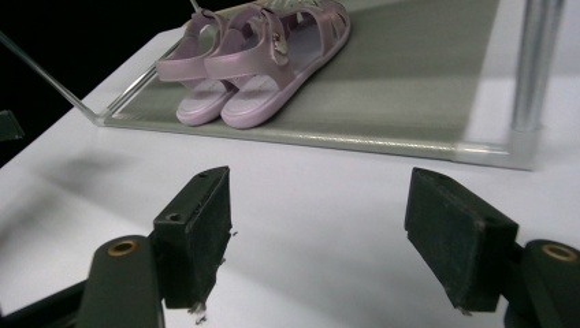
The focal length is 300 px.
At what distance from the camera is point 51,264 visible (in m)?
0.26

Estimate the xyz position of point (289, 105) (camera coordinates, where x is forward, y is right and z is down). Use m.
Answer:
(0.256, 0.000, -0.050)

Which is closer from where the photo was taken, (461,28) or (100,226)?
(461,28)

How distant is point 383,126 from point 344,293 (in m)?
0.11

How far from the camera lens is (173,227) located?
0.07m

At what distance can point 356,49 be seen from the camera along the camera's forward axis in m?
0.27

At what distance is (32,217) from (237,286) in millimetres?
307

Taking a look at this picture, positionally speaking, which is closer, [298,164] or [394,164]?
[394,164]

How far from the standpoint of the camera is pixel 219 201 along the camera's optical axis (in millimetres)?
89

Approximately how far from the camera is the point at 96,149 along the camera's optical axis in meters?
0.38

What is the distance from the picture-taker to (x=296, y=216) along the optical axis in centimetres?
18.3

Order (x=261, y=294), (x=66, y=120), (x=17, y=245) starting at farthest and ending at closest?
(x=66, y=120) > (x=17, y=245) > (x=261, y=294)

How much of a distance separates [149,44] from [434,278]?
25.26 inches

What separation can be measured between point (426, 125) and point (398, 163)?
3.2 centimetres

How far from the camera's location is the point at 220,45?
25.5 centimetres

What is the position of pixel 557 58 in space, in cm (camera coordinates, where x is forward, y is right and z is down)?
(17.6, 15.9, -6.3)

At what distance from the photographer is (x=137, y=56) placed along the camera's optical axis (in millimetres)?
567

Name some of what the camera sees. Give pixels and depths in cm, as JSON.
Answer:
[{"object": "sandals", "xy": [253, 62], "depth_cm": 21.4}, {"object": "chrome rack post", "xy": [534, 67], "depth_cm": 10.9}]
